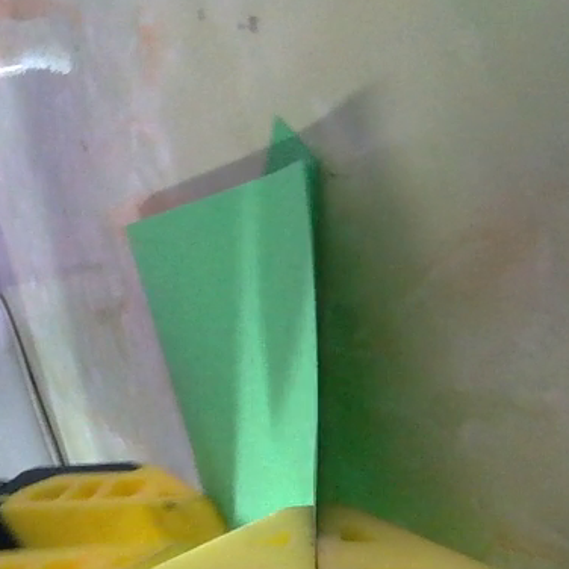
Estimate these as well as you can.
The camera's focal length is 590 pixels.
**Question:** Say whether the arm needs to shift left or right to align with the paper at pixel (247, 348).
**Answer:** Left

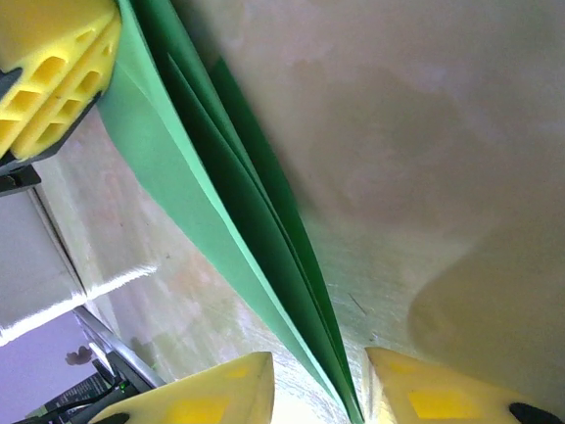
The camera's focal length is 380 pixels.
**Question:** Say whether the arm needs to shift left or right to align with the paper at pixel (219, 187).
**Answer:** Left

